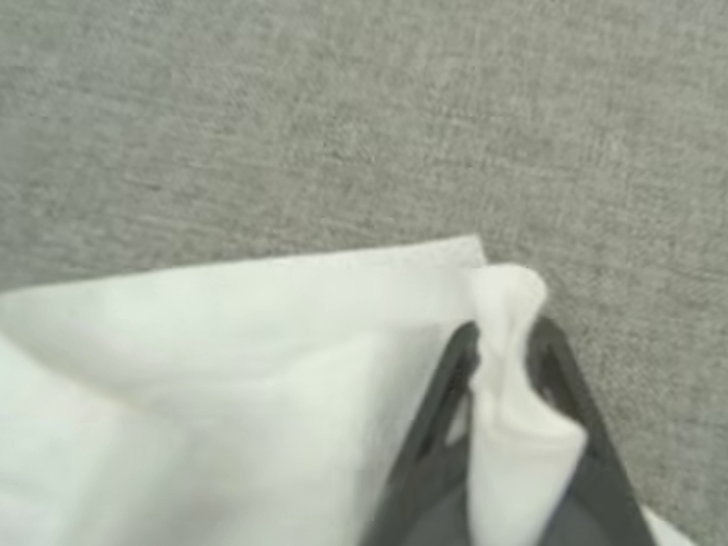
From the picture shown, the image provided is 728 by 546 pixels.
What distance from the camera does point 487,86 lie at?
0.130m

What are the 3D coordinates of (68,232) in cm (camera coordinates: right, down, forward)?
(-4.4, -0.6, 12.5)

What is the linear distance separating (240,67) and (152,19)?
1.8cm

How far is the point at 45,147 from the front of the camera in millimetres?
131

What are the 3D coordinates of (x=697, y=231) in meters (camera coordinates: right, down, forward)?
(0.052, -0.007, 0.118)

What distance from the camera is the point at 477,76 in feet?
0.428

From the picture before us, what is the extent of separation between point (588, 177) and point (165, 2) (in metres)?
0.078

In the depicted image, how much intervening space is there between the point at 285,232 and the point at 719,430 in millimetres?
71

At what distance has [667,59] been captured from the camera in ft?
0.428

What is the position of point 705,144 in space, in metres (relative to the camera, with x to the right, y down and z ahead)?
(0.056, -0.021, 0.123)

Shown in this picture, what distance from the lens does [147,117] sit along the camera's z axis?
0.131 meters

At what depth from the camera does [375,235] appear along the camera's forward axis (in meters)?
0.120

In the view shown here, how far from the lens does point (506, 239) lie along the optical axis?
11.9 centimetres

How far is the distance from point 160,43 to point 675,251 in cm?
9.2

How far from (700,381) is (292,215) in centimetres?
6.6

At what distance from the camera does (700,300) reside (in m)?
0.113

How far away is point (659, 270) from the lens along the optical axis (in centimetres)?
11.5
